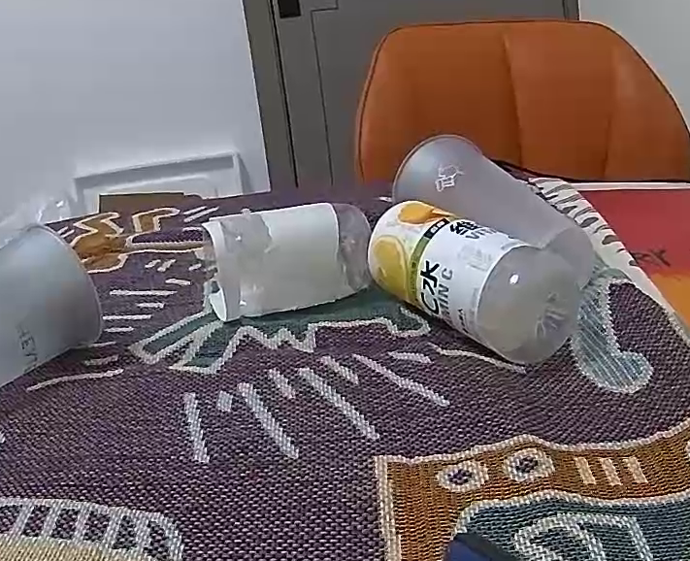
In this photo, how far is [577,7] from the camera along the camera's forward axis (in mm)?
1788

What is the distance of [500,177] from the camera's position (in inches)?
19.25

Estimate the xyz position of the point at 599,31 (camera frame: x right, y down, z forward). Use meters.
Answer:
(0.381, -0.365, 0.974)

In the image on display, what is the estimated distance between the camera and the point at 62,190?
74.81 inches

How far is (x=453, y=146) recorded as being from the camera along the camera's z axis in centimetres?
52.7

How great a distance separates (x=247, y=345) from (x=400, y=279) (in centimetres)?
9.9

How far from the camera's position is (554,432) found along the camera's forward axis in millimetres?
323

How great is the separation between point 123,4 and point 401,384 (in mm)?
1674

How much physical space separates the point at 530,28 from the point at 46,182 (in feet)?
4.662

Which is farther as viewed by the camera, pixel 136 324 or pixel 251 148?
pixel 251 148

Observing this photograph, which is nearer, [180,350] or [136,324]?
[180,350]

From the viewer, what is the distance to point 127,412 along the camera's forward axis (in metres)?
0.369

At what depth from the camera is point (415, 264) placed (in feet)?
1.369

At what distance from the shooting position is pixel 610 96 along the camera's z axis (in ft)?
3.105

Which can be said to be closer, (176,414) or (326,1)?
(176,414)

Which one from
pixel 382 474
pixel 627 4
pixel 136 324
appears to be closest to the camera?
pixel 382 474

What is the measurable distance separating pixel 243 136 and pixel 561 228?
5.103ft

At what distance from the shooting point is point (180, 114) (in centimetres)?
185.9

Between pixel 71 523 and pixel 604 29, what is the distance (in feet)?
3.197

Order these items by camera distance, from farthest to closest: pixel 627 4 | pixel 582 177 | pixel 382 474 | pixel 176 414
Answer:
pixel 627 4 → pixel 582 177 → pixel 176 414 → pixel 382 474

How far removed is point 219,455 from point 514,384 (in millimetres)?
153

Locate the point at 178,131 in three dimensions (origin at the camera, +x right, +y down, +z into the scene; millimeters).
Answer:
(-433, -403, 1874)

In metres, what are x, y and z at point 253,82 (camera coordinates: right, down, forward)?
(-0.224, -0.519, 1.842)
